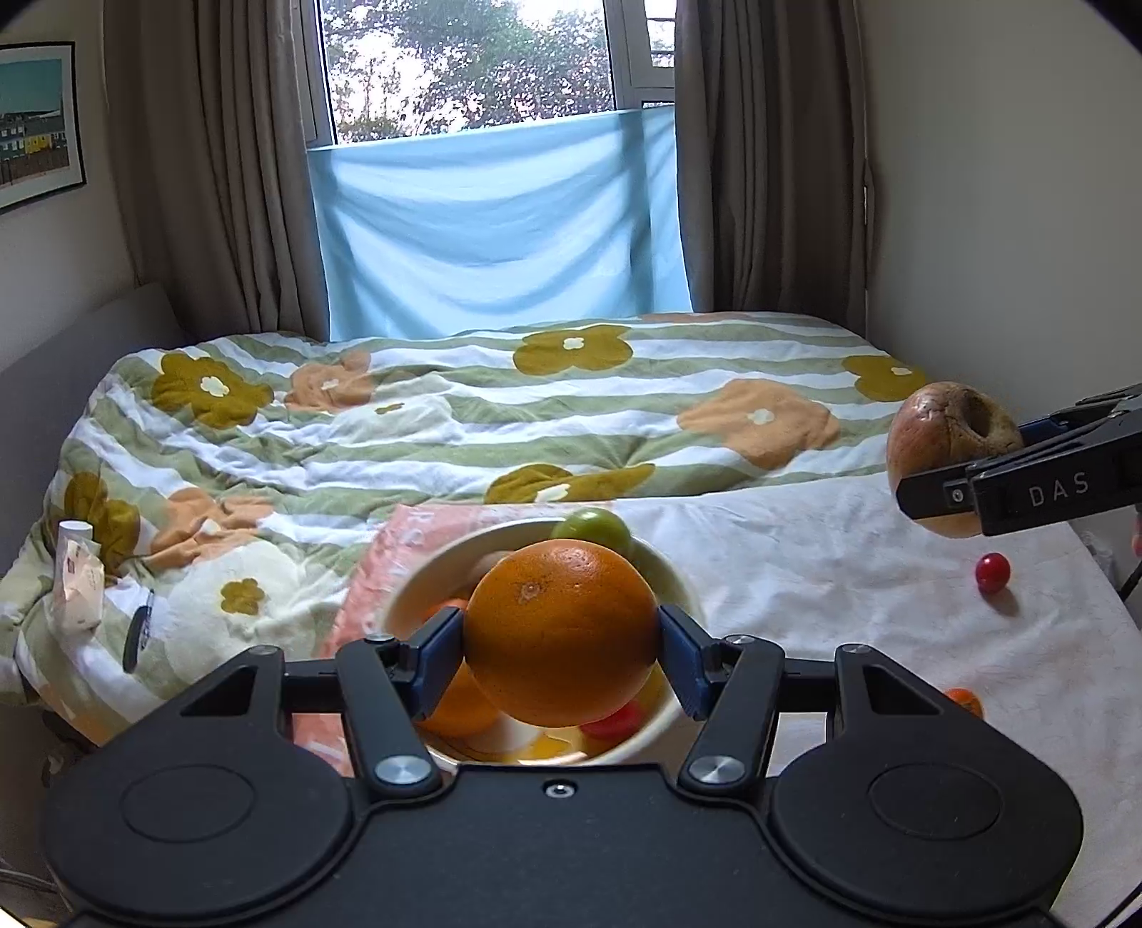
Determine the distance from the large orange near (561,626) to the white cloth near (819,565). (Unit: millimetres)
295 mm
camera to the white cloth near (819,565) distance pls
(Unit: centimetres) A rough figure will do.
35 cm
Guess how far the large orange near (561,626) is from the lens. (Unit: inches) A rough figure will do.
5 in
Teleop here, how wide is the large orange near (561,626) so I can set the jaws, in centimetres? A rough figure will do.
5 cm
